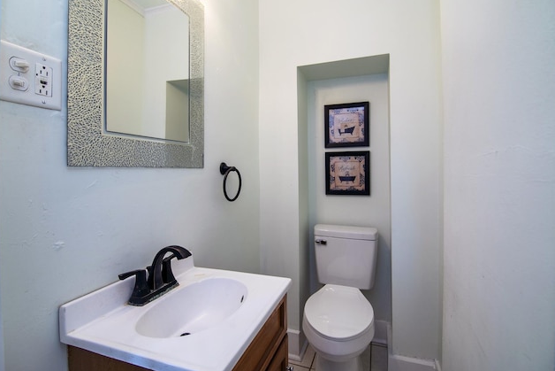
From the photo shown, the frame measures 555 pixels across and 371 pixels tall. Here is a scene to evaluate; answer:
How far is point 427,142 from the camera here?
142 centimetres

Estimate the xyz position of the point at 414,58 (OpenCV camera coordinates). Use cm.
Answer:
(83, -77, 144)

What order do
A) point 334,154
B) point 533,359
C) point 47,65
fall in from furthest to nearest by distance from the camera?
point 334,154
point 47,65
point 533,359

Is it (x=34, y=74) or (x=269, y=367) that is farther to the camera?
(x=269, y=367)

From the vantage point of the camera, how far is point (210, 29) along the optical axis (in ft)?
4.05

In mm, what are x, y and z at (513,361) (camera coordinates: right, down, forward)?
(540, 401, 538)

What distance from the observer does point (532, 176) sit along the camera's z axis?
48 centimetres

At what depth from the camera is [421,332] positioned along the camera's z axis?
1.45 m

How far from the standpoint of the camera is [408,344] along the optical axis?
4.82 feet

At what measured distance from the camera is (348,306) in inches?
56.2

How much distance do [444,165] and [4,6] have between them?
5.21ft

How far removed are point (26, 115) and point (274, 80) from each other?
144 cm

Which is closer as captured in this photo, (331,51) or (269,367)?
(269,367)

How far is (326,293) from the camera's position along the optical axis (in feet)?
5.16

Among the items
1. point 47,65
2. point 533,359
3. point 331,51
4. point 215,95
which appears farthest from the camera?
point 331,51

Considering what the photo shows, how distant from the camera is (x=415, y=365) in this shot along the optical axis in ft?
4.75

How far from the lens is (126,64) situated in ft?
2.63

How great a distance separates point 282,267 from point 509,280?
1321 mm

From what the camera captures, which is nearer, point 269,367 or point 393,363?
point 269,367

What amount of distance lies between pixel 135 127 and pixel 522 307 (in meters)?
1.17

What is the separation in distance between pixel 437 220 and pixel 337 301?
78cm

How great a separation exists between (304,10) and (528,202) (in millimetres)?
1744

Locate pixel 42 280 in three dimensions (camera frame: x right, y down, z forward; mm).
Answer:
(-564, 227, 576)
